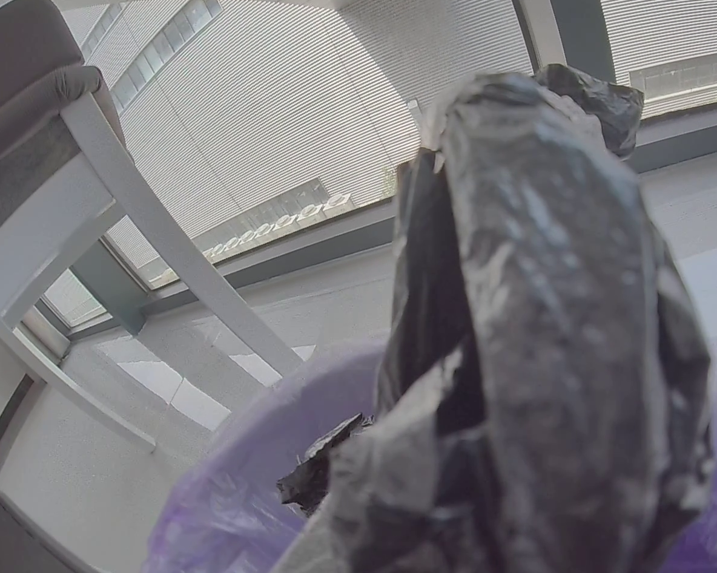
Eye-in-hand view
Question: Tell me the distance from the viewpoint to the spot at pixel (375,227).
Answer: 24.0 inches

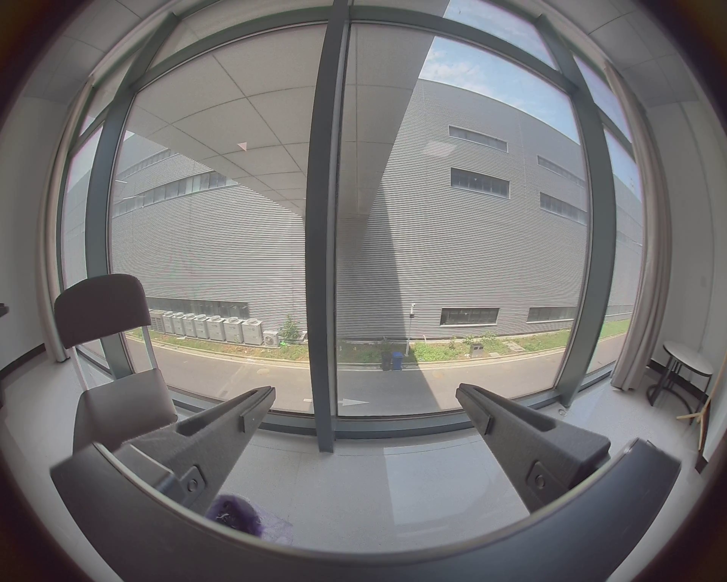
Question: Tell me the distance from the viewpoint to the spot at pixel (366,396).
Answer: 32.4 inches

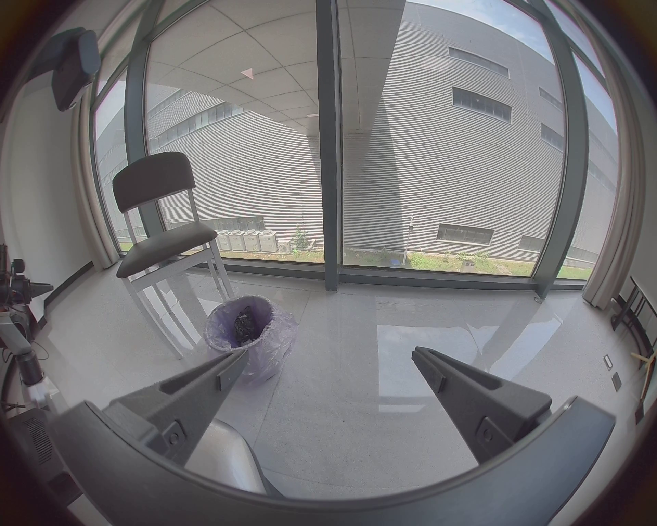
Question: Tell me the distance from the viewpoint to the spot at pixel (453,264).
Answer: 35.4 inches

